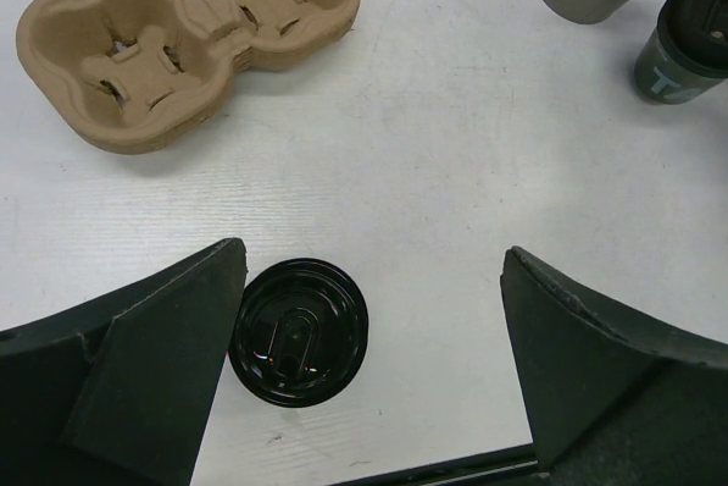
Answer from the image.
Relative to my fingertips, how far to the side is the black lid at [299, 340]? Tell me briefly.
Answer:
Roughly 5.4 cm left.
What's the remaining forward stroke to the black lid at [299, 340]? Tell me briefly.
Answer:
4.7 cm.
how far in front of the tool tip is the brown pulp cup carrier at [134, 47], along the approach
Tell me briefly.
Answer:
Close to 20.1 cm.
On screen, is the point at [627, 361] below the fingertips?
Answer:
Yes.
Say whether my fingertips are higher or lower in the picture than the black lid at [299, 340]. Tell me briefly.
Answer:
The fingertips are higher in the picture.
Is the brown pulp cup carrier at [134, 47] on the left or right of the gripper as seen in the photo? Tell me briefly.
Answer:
Left, that's it.
